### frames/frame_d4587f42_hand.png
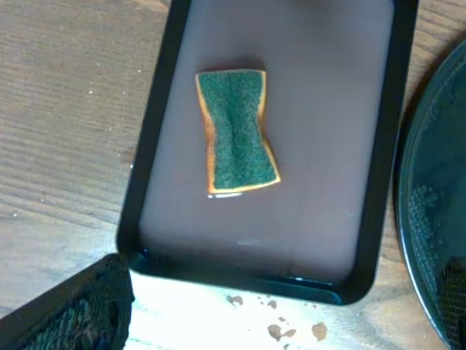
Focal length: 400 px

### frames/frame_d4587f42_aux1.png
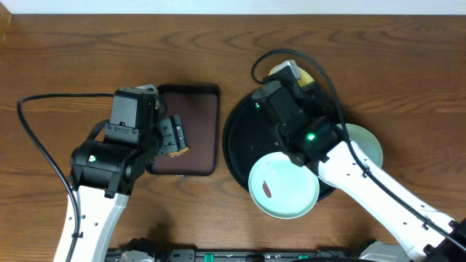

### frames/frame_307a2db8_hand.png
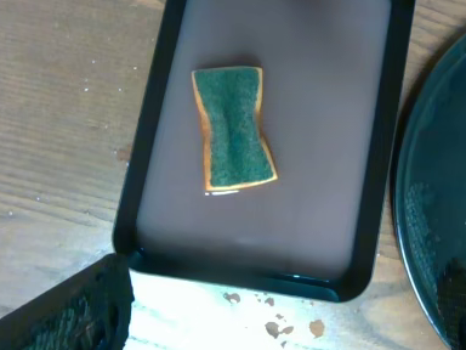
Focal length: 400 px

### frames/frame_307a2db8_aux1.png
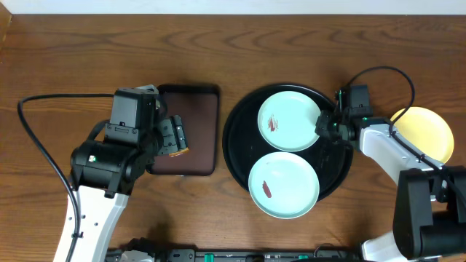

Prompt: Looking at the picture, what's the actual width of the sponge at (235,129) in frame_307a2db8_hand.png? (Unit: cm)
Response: 4.7 centimeters.

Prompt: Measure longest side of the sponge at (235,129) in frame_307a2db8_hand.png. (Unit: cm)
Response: 9.3 centimeters.

